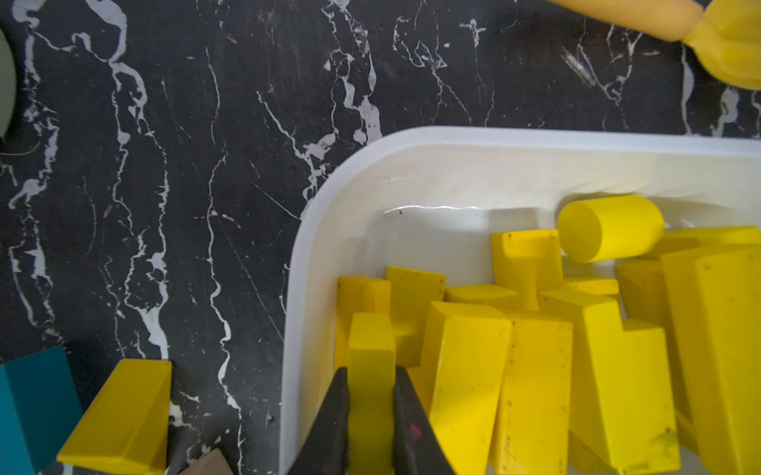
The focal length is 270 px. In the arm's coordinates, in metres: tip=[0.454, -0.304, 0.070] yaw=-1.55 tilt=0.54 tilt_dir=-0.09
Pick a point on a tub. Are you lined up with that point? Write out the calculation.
Tub: pixel (313, 230)
Spot straight below the gripper: (372, 381)
Offset right in the image: about -0.019 m
Offset up in the image: about 0.049 m
Image right, in the arm's axes = (cos(yaw), sin(yaw)) = (cos(-1.55), sin(-1.55)) = (0.021, -1.000)
Image up, in the arm's axes = (-sin(yaw), cos(yaw)) = (1.000, 0.021)
Move = offset right * image right + offset up * image up = -0.019 * (0.021, -1.000) + 0.049 * (1.000, 0.021) = (0.049, 0.020) m
Goal = tip + move = (0.454, -0.304) + (0.049, 0.020) = (0.503, -0.284) m
Distance to move = sqrt(0.049^2 + 0.020^2) = 0.053 m
Lined up (within 0.02 m)? 0.053 >= 0.02, so no
